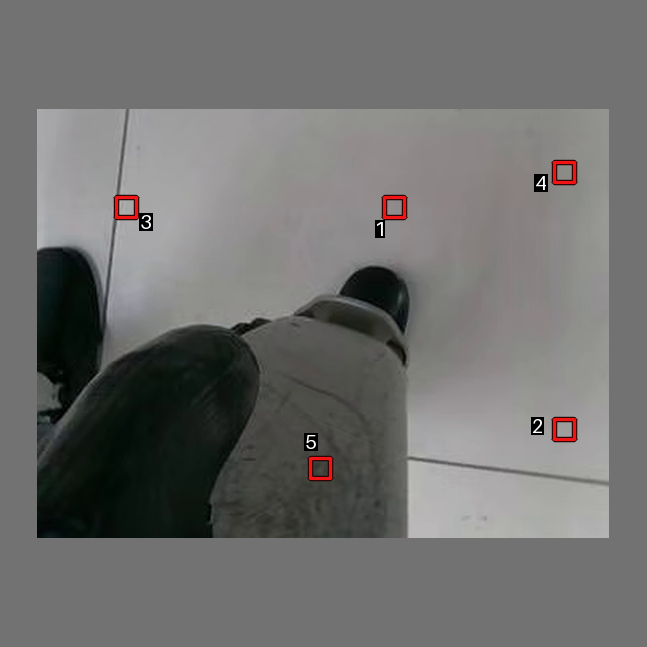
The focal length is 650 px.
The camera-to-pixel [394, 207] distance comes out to 608 mm.
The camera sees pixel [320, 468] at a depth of 128 mm.
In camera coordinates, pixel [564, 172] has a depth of 587 mm.
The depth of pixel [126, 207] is 649 mm.
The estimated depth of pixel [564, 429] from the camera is 599 mm.
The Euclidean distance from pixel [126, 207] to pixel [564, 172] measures 424 mm.
